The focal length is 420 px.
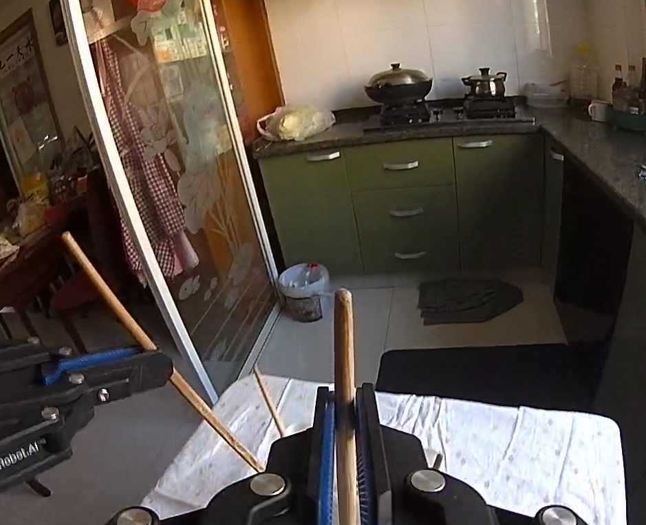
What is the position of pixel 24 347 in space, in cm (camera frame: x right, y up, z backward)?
(-15.2, -3.9, -17.3)

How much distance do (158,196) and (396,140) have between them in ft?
3.288

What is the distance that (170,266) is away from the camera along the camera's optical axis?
132.5 centimetres

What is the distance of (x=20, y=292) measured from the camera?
1.596 m

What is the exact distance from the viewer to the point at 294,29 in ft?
6.846

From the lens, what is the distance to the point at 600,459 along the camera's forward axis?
1.305 ft

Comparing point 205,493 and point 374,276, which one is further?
point 374,276

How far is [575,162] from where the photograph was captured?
1.169 metres

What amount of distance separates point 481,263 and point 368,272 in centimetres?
56.6

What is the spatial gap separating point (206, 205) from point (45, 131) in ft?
7.738

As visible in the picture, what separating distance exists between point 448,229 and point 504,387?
0.797m

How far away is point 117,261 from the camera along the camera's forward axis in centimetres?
173.8

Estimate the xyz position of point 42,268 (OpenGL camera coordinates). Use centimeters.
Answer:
(-136.5, 0.0, -173.8)

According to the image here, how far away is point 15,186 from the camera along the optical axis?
3237mm

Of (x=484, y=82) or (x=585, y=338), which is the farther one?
(x=484, y=82)

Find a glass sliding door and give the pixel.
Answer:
(149,155)

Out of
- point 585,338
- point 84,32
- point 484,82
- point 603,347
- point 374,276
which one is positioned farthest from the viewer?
point 374,276

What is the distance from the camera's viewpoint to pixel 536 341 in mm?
1558
